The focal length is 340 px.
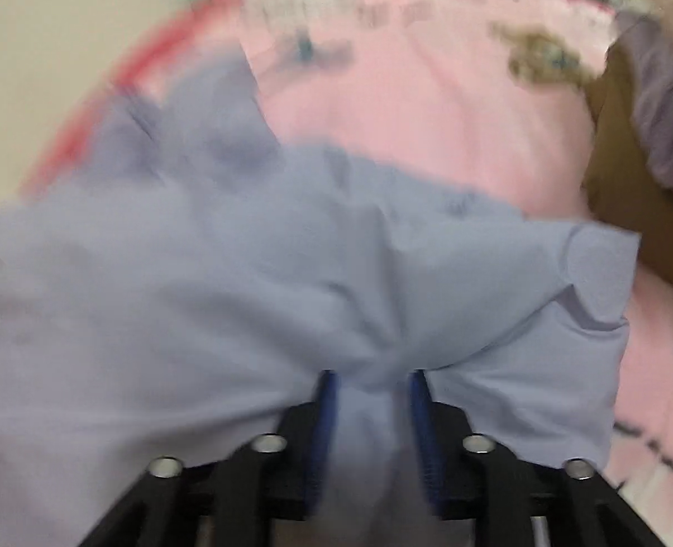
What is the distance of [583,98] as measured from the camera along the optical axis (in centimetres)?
26.5

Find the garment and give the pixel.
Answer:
(178,290)

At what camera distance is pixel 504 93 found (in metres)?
0.28

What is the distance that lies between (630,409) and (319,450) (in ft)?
0.55

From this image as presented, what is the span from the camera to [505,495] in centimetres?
5.5

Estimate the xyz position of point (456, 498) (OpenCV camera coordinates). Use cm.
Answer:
(2.5, 4.9, 6.0)

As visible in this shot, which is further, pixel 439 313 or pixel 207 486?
pixel 439 313

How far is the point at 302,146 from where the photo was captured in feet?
0.70

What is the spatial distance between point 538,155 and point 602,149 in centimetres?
5.3

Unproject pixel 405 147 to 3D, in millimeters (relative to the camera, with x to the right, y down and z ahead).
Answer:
(51, -96, 246)

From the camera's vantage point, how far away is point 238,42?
458 mm

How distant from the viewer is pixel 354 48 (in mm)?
365

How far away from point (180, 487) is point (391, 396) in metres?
0.09

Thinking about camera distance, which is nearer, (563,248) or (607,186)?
(563,248)

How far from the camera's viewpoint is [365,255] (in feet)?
0.48

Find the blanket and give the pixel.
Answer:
(429, 110)

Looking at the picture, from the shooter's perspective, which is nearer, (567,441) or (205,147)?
(567,441)

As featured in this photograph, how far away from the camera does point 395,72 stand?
317mm

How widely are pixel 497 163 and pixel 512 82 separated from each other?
15.2cm
